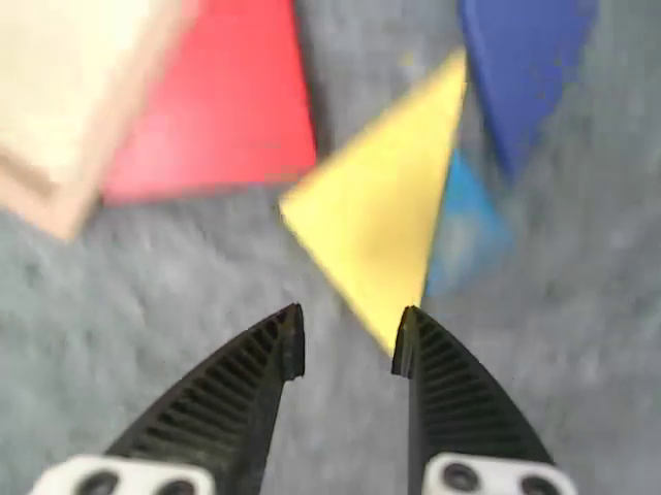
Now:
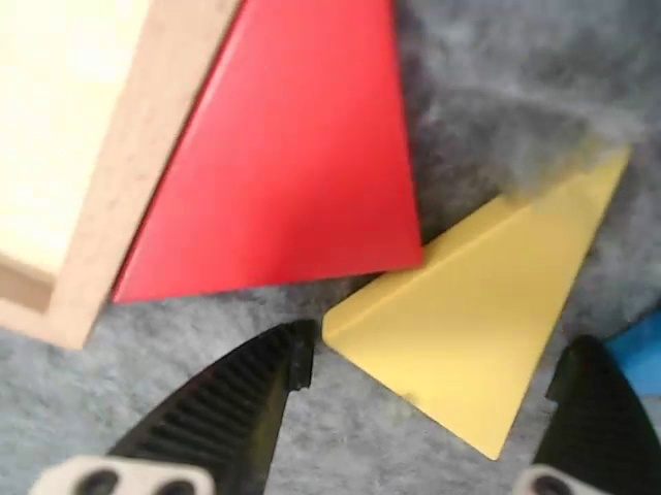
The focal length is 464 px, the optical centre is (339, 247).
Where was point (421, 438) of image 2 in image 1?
[330, 369]
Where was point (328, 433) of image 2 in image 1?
hidden
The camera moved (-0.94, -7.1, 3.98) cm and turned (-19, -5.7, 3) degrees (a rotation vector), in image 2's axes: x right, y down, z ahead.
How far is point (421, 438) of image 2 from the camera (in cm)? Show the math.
Same point in image 1: (330, 369)
Lens distortion: small
Corrected for the turn = (330, 369) rotated by (19, 5.7, -3) degrees = (378, 212)
Disparity in y = 212 − 438 = -226 px
Pixels from centre = 212 − 247 = -35 px
Depth = (focal length × move down − pixels from centre × move ahead) ÷ disparity = (464 × (-7.1) − (-35) × 3.98) ÷ (-226) = (-3294.4 − (-139.3)) ÷ (-226) = -3155.1 ÷ (-226) = 14.0 cm
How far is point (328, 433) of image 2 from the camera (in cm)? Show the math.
Same point in image 1: hidden, so can't triangulate
Depth by eye ≈ 14.0 cm
